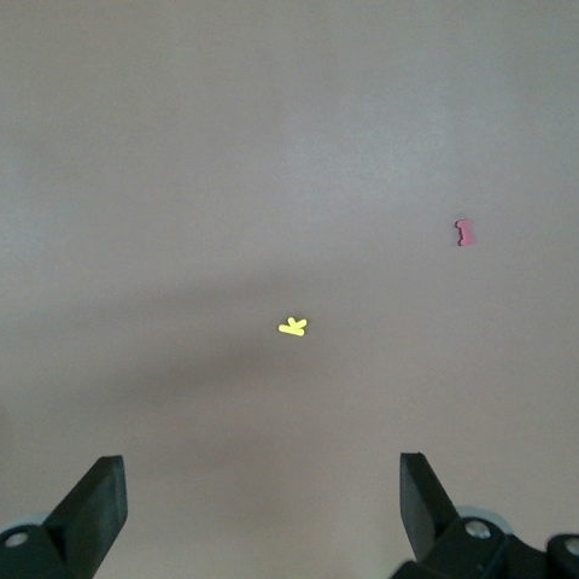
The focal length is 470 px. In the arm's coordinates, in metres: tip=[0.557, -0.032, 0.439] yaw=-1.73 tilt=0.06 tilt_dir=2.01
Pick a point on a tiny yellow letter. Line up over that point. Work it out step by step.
Tiny yellow letter: at (292, 326)
Spot straight below the gripper: (299, 287)
Error right in the picture ≈ -0.009 m
Error up in the picture ≈ -0.051 m
Picture right, in the arm's axes = (cos(yaw), sin(yaw)) = (cos(-1.73), sin(-1.73)) = (-0.159, -0.987)
Picture up, in the arm's axes = (-sin(yaw), cos(yaw)) = (0.987, -0.159)
Move = error right × picture right + error up × picture up = -0.009 × (-0.159, -0.987) + (-0.051) × (0.987, -0.159) = (-0.049, 0.017) m
New position = tip + move = (0.557, -0.032) + (-0.049, 0.017) = (0.508, -0.015) m
Length of the move = √((-0.049)² + 0.017²) = 0.052 m
Already lined up (within 0.02 m)? 0.052 ≥ 0.02, so no
